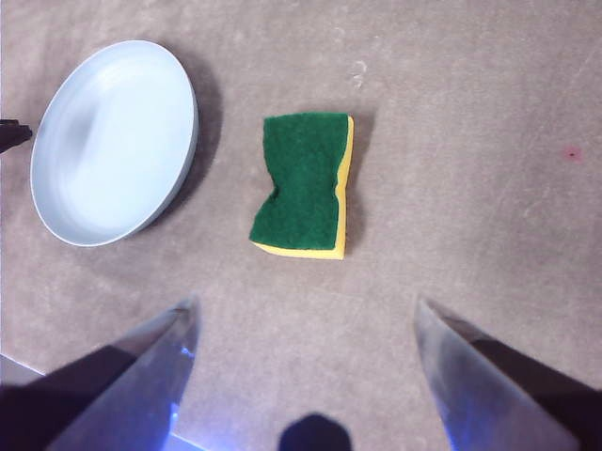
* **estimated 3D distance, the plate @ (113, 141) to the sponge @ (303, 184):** 23.6 cm.
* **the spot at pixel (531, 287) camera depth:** 25.9 cm.
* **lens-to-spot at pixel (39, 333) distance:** 42.1 cm.
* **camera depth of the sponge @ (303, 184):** 29.9 cm.
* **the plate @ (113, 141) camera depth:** 42.5 cm.
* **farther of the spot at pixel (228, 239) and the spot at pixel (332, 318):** The spot at pixel (228, 239).
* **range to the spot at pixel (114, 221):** 40.0 cm.
